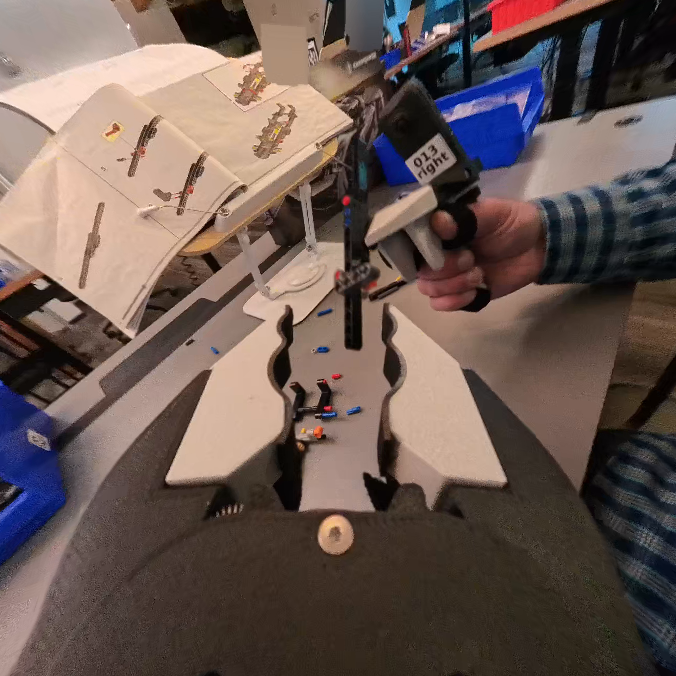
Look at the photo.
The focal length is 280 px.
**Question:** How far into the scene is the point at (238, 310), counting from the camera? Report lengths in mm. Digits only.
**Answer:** 543

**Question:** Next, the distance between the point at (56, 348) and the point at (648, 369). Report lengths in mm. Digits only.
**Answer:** 2573

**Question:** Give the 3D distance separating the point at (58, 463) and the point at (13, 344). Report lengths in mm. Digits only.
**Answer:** 1907

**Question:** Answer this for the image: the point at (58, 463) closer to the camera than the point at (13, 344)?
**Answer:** Yes

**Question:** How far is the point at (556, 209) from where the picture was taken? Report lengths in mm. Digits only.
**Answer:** 242

